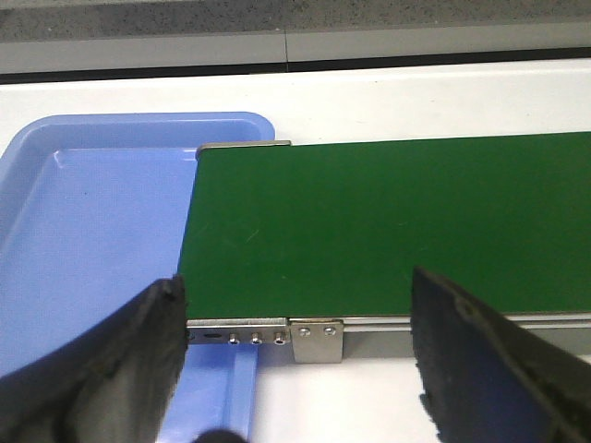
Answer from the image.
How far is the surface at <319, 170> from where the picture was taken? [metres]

Approximately 0.355 metres

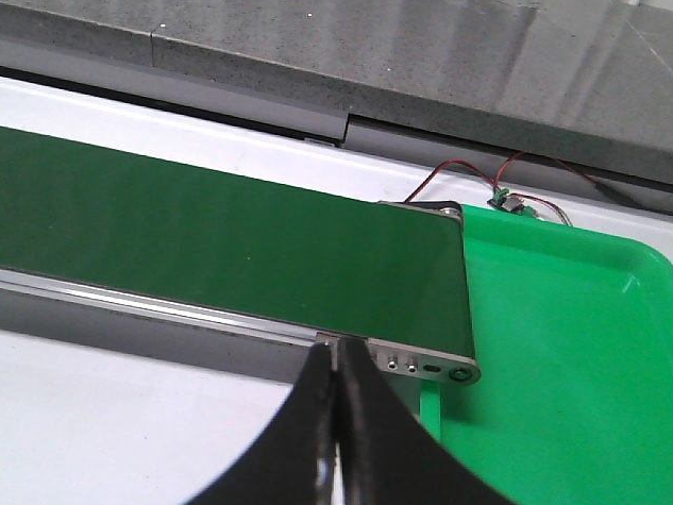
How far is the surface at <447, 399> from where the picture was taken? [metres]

Approximately 0.404 metres

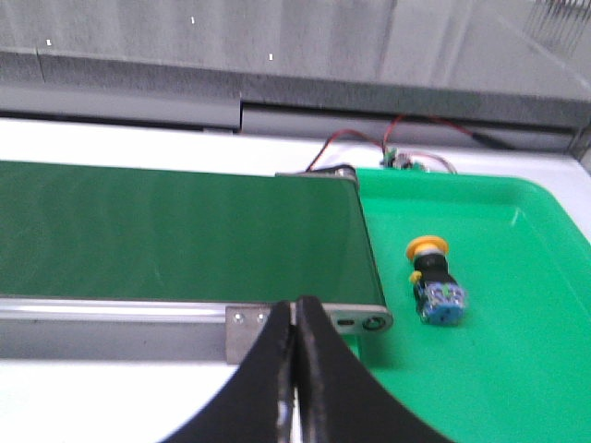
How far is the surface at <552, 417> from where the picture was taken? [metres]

Approximately 0.326 metres

